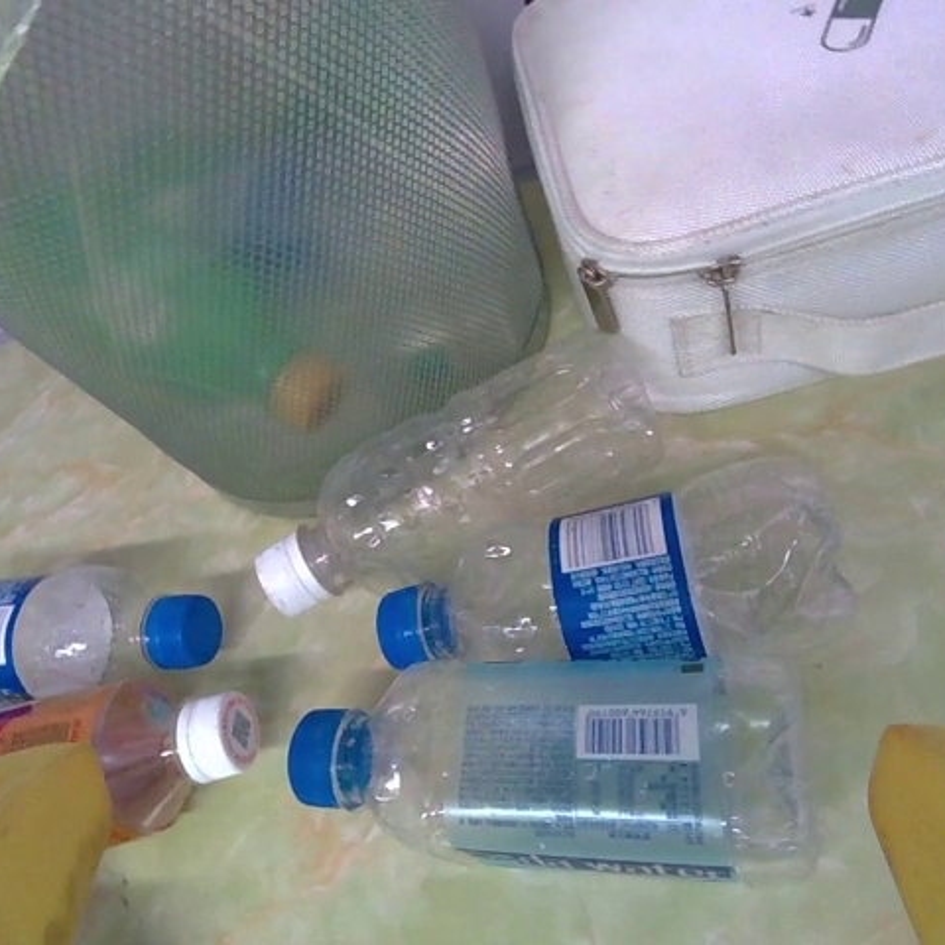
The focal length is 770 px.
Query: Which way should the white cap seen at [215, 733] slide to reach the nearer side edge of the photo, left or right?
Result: Left.
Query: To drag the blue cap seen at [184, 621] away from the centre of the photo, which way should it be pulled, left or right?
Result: Left.
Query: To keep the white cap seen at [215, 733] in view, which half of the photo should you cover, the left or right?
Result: Right.
